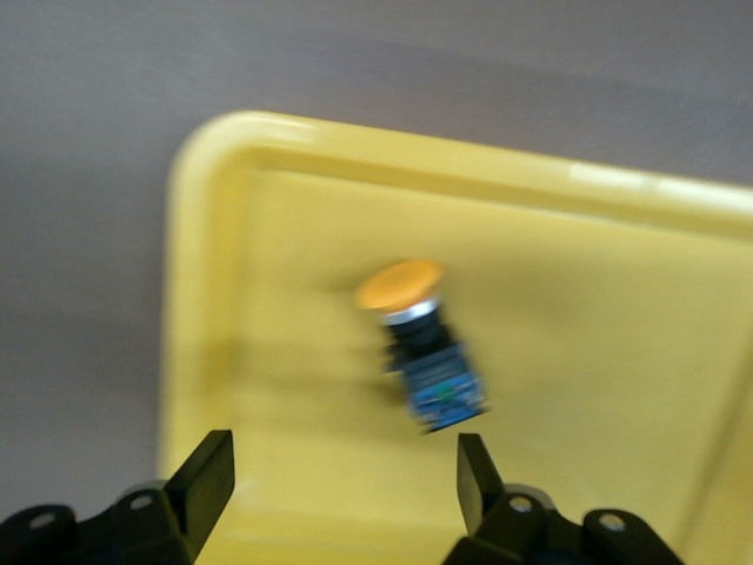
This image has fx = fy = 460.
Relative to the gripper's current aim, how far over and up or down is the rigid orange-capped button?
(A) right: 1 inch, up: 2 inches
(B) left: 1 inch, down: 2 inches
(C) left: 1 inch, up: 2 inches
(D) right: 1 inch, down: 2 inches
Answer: (A) right: 1 inch, up: 2 inches
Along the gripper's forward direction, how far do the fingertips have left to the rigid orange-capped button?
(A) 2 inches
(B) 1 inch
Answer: (A) 2 inches
